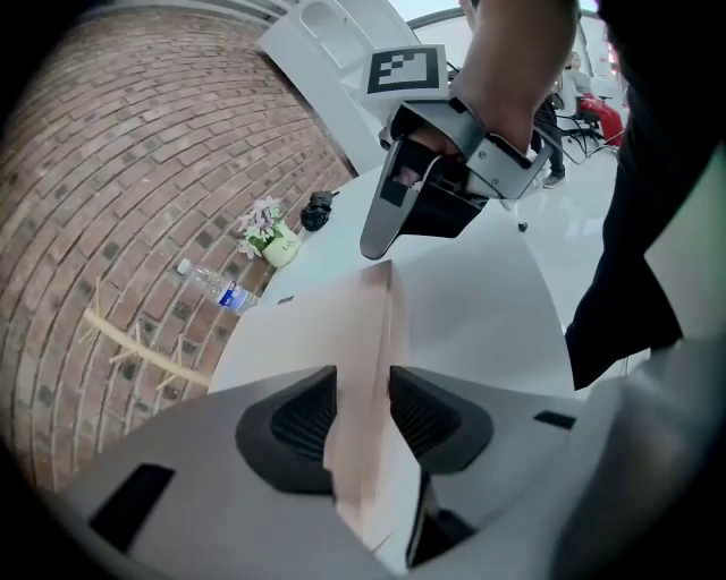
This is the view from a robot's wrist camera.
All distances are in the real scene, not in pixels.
(1) Report the point-to-point distance between pixel (313, 159) and pixel (425, 323). A rough figure will do. Reply in plain English.
Solution: I get 109 cm.
(2) I need to know which is nearer the camera, pixel (313, 159) or pixel (517, 232). Reply in plain English.
Solution: Pixel (517, 232).
(3) Is pixel (425, 323) nearer to the camera than pixel (278, 281), or the other way round? Reply in plain English.
Solution: Should be pixel (425, 323).
(4) Along the viewing direction, how far away is pixel (492, 376)? A rough figure will do. Reply in plain English.
Solution: It's about 13 cm away.
